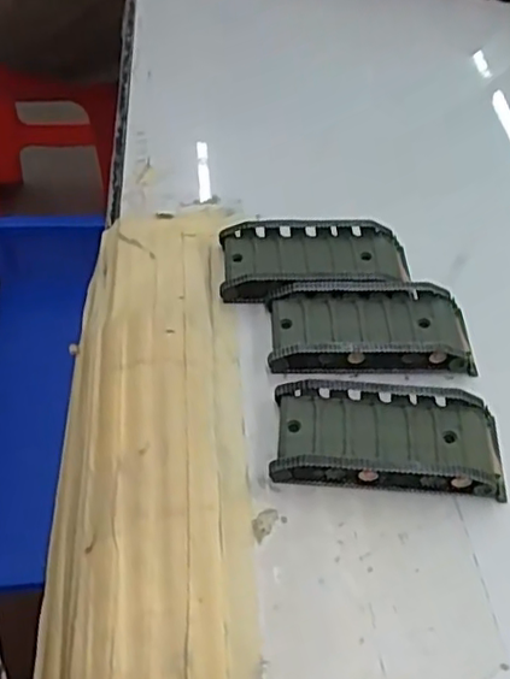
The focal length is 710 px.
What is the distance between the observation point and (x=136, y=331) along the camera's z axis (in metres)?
0.34

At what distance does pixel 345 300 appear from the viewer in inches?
13.60

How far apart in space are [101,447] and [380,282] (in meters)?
0.15

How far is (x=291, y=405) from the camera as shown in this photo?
0.31 metres

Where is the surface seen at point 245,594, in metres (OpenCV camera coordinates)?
(-0.003, 0.094, 0.263)

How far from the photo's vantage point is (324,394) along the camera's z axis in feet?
1.01

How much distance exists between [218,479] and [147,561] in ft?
0.15

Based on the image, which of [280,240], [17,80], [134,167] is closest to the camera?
[280,240]

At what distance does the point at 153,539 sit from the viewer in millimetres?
270

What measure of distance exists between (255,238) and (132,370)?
3.95 inches

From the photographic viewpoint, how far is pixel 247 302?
0.35 m

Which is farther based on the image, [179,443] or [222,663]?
[179,443]

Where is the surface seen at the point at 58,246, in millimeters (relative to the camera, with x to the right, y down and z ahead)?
(-200, -95, 734)

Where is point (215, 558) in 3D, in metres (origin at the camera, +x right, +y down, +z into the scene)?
(-0.015, 0.083, 0.270)

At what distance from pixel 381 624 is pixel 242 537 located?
0.06 metres

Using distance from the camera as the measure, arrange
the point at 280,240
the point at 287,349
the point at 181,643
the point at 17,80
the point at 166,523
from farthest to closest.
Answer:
the point at 17,80 > the point at 280,240 > the point at 287,349 > the point at 166,523 > the point at 181,643

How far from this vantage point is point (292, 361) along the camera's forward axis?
32.4 centimetres

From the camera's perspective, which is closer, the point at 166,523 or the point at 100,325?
the point at 166,523

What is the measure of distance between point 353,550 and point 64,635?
0.362ft

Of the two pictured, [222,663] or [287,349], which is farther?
[287,349]

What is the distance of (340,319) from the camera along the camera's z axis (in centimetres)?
33.7

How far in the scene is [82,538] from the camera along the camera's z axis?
0.27 m

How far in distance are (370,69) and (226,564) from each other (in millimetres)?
560
